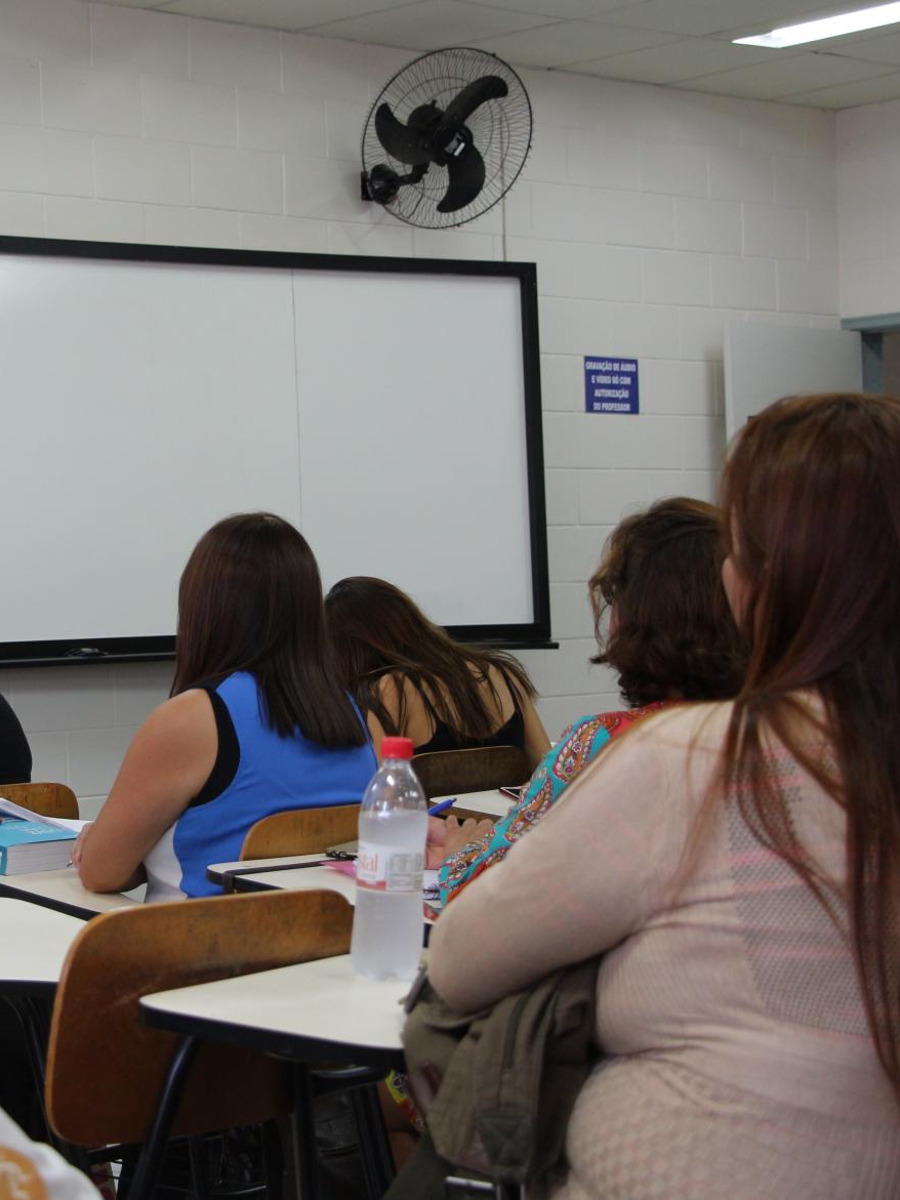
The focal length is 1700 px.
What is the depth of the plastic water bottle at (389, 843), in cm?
190.3
